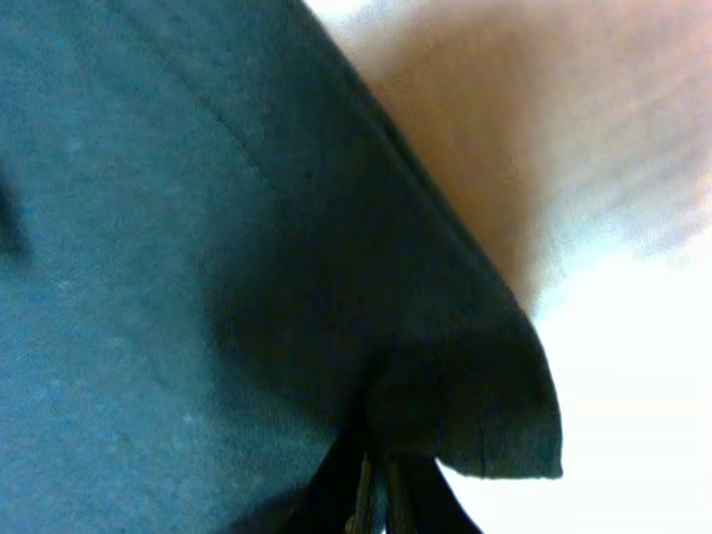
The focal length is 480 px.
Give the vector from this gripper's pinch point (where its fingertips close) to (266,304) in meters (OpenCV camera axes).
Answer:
(-0.022, -0.027, 0.003)

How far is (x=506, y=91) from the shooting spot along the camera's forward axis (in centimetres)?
7.0

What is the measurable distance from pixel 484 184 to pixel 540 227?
0.040 ft

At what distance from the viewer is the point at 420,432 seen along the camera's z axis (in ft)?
0.299

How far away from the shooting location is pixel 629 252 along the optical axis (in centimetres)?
7.8

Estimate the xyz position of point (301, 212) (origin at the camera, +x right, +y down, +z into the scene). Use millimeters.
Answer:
(-10, -10, 89)

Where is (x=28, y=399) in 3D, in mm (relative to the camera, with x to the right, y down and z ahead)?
(-75, 30, 113)

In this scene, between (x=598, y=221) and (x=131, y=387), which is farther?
(x=131, y=387)

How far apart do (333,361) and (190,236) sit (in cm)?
3.7

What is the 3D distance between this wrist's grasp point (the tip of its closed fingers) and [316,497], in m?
0.035

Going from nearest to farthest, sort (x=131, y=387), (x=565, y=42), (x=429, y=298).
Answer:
(x=565, y=42) → (x=429, y=298) → (x=131, y=387)

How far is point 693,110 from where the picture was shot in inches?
2.67

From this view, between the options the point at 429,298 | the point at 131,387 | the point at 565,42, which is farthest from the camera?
the point at 131,387

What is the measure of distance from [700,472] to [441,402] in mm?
56

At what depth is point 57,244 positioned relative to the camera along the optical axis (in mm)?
98

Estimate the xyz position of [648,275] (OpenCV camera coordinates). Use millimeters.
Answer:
(50, 1, 79)

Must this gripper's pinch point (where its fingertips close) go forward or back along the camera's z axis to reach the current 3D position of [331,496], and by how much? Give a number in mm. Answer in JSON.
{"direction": "back", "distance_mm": 33}

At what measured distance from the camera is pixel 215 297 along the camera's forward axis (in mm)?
99

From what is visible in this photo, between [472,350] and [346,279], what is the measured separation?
2.8 cm

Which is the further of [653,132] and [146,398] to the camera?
[146,398]

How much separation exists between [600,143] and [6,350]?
0.412 ft

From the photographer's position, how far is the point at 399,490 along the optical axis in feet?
0.209

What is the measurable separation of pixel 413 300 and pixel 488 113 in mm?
36

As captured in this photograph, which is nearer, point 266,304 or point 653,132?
point 653,132

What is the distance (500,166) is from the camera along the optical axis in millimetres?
75

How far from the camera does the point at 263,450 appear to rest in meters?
0.106

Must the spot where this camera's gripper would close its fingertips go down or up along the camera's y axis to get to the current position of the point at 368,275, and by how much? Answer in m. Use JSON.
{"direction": "up", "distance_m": 0.033}
